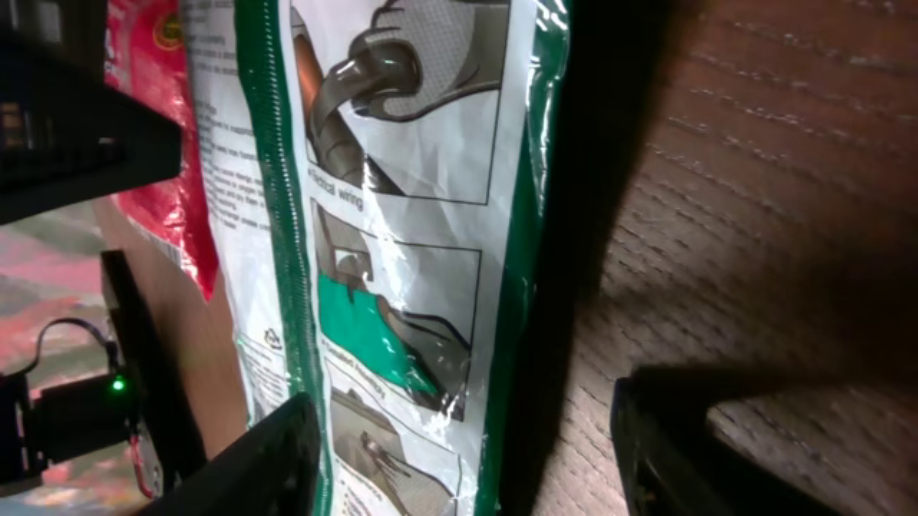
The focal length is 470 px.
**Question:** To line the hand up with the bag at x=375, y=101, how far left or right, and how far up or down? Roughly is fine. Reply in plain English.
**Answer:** Just 1 centimetre to the left and 6 centimetres up.

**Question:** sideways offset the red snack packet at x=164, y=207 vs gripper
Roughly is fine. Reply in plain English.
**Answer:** That's 15 centimetres to the left.

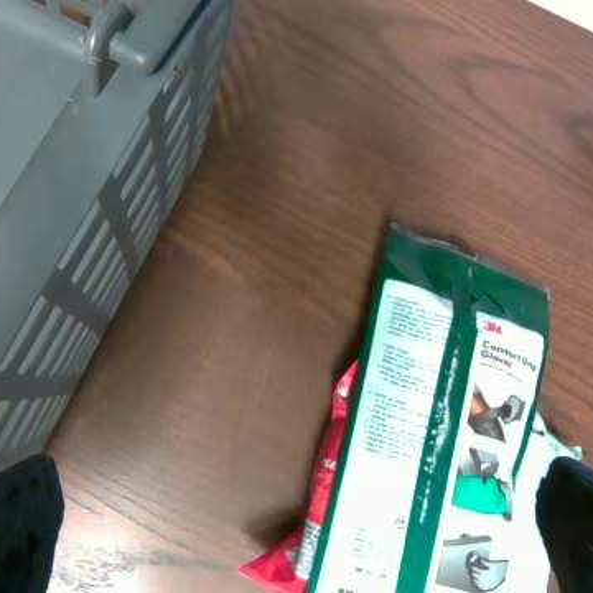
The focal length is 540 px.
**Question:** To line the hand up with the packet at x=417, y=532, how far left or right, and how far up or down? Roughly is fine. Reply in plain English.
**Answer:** Just 8 centimetres to the right and 20 centimetres down.

